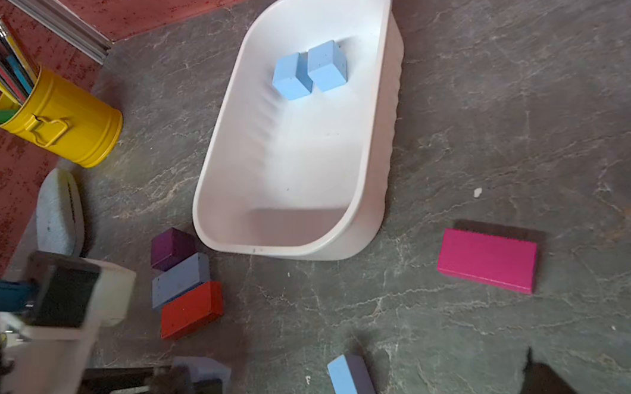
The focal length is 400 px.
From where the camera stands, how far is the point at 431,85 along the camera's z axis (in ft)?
1.126

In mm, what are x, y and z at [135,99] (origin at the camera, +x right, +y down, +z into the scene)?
(-266, -139, 621)

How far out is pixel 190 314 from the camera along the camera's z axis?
382mm

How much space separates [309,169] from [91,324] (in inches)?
8.15

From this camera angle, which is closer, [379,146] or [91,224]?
[379,146]

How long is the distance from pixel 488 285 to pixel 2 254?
75.3cm

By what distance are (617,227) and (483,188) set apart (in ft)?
0.280

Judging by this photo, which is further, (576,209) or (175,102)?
(175,102)

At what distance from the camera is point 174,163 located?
19.94 inches

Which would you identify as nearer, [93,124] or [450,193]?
[450,193]

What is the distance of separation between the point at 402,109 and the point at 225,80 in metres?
0.263

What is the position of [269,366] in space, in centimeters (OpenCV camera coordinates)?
(-3.4, 12.4, 33.6)

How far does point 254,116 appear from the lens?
0.404 metres

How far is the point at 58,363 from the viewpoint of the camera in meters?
0.227

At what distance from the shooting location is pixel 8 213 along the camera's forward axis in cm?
70.5

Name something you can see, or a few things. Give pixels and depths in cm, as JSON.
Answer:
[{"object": "blocks", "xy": [350, 382], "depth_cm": 26.5}]

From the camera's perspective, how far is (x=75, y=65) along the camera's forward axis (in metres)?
0.774

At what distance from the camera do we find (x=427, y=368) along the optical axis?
26.9cm
